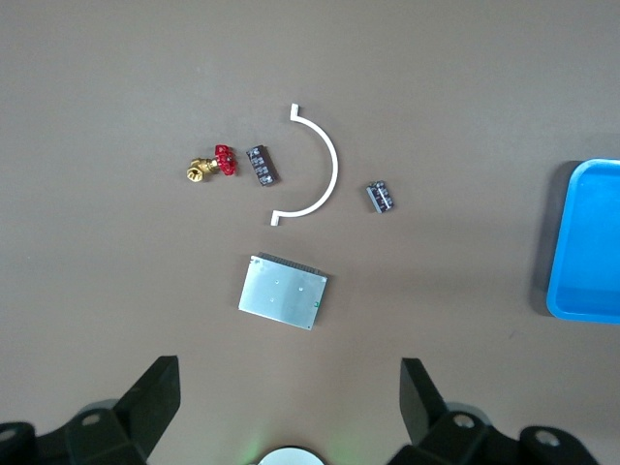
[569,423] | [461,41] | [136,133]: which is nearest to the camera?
[461,41]

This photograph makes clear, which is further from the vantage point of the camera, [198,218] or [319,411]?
[319,411]

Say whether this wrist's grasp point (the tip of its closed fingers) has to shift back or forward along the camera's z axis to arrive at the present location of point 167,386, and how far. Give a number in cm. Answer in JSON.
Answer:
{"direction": "back", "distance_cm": 2.5}

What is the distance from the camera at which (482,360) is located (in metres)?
0.669

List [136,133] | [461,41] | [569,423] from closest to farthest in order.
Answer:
[461,41], [136,133], [569,423]

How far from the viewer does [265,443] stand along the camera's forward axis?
0.718 m

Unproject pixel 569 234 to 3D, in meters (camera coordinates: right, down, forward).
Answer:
(0.424, -0.003, 0.616)

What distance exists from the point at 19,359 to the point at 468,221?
2.852 ft

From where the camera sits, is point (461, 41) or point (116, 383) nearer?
point (461, 41)

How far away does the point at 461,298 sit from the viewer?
0.651 meters

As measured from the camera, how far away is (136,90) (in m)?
0.617

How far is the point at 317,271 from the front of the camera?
65.1 cm

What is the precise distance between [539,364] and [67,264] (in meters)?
0.869

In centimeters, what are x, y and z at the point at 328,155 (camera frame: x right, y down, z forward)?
(2.6, -13.4, 62.1)

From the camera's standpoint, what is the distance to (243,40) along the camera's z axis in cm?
59.5

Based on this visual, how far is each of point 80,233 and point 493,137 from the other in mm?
725

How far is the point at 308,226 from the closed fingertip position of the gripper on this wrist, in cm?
48.7

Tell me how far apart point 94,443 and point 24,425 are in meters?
0.023

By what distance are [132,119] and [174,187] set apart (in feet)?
0.430

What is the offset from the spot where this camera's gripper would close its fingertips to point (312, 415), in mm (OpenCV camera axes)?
(9, 273, 538)

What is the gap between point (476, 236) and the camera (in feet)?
2.070

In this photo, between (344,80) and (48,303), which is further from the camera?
(48,303)

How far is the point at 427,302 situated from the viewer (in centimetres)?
65.5

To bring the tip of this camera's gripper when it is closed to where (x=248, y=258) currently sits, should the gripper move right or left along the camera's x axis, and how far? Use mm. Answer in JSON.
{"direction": "left", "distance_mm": 103}

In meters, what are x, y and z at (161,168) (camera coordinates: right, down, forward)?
(-0.259, -0.117, 0.639)

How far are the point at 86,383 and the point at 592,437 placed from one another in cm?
95.1

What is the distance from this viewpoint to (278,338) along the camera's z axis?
680mm
